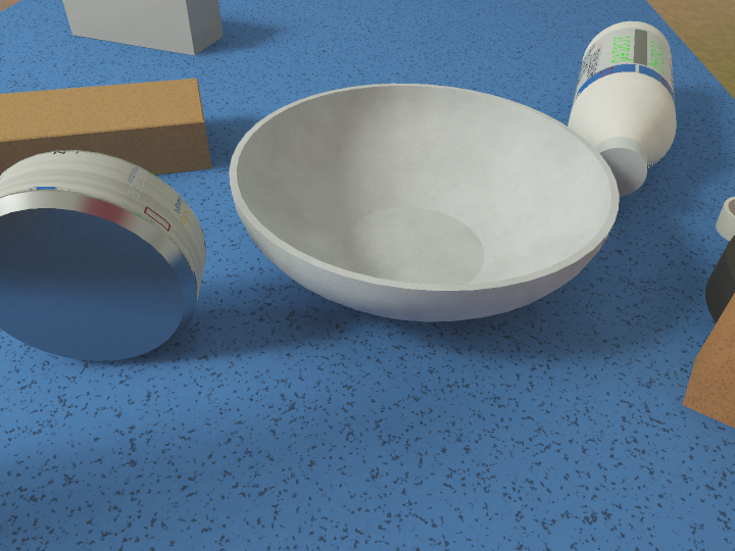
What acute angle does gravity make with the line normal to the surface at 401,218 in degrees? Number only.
0
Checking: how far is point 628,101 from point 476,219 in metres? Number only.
0.110
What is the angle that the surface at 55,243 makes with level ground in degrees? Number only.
90
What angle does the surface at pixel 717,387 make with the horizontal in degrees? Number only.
90
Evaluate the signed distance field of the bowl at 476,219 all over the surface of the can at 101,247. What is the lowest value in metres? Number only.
0.017
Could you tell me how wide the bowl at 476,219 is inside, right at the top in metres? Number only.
0.171
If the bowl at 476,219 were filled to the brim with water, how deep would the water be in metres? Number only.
0.051
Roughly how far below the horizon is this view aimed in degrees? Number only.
41
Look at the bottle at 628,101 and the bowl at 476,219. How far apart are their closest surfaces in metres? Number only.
0.018
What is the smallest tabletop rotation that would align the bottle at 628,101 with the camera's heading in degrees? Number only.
18
